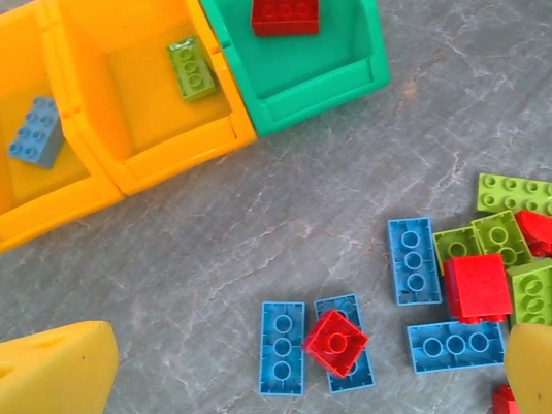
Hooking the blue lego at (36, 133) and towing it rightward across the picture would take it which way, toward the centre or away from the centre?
toward the centre
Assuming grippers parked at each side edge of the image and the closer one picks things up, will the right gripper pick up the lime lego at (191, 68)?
no
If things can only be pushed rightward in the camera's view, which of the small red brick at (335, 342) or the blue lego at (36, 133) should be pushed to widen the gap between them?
the small red brick
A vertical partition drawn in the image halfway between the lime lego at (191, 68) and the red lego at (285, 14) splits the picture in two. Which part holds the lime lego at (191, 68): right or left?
left
